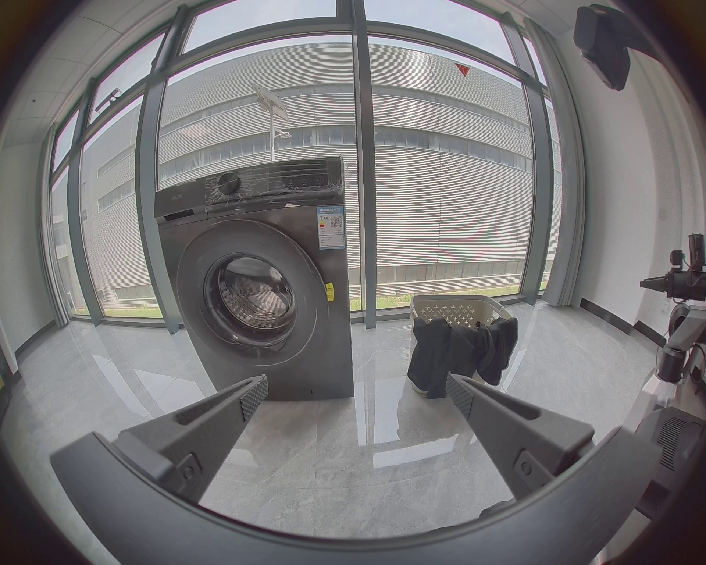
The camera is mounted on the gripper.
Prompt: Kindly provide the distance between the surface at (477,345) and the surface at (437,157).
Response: ~1.106 meters

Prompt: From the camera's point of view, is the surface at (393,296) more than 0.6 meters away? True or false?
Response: true

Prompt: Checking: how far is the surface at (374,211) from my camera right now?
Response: ~0.959 meters

